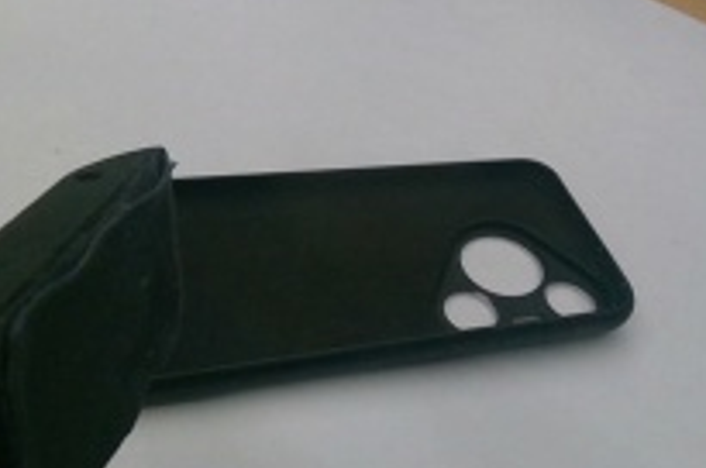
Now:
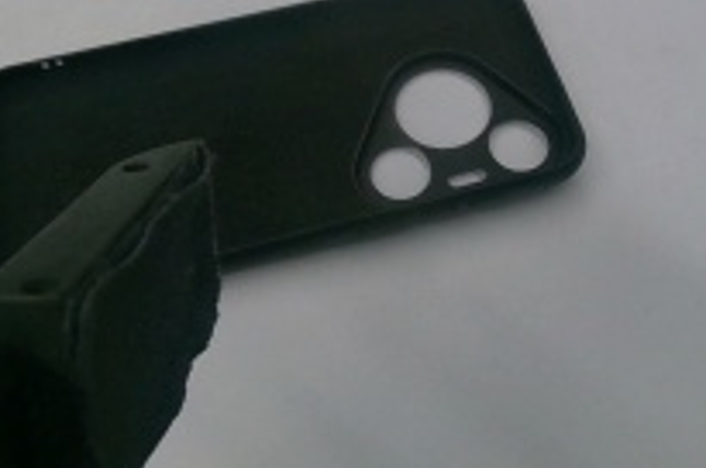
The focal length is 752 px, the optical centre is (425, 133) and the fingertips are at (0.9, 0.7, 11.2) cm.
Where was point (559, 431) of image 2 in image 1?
out of view
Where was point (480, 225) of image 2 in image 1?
[544, 361]
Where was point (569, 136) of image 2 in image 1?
[616, 292]
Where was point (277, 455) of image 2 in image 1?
out of view
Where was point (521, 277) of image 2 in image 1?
[587, 408]
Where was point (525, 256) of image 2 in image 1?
[587, 391]
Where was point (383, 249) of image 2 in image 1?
[458, 372]
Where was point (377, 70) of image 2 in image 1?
[442, 228]
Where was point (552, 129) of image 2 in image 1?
[598, 290]
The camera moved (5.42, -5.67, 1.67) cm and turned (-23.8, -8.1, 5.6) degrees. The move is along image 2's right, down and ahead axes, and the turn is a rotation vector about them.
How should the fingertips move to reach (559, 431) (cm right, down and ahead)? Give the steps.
Match in image 1: out of view, so can't triangulate
Estimated depth ≈ 18.0 cm
Right of the camera = (x − centre x) × depth ÷ focal length = (559 − 425) × 18.0 ÷ 752 = 3.2 cm
Down from the camera = (y − centre y) × depth ÷ focal length = (431 − 133) × 18.0 ÷ 752 = 7.1 cm
From the fingertips = (right, down, depth) − fingertips = (3.2, 7.1, 18.0) − (0.9, 0.7, 11.2) = (2.3, 6.4, 6.8) cm
Between the fingers? no
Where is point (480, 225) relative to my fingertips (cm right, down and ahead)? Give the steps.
Match in image 1: (544, 361)
Lens distortion: small
With the camera's turn undone = (544, 361) rotated by (23.8, 8.1, -5.6) degrees = (658, 26)
Parallax in y = 26 − 225 = -199 px
Pixels from centre = 26 − 133 = -107 px
Depth = (focal length × move down − pixels from centre × move ahead) ÷ parallax = (752 × (-5.67) − (-107) × 1.67) ÷ (-199) = (-4263.84 − (-178.69)) ÷ (-199) = -4085.15 ÷ (-199) = 20.5 cm
Right of the camera = (x − centre x) × depth ÷ focal length = (480 − 425) × 20.5 ÷ 752 = 1.5 cm
Down from the camera = (y − centre y) × depth ÷ focal length = (225 − 133) × 20.5 ÷ 752 = 2.5 cm
From the fingertips = (right, down, depth) − fingertips = (1.5, 2.5, 20.5) − (0.9, 0.7, 11.2) = (0.6, 1.8, 9.3) cm
Between the fingers? no
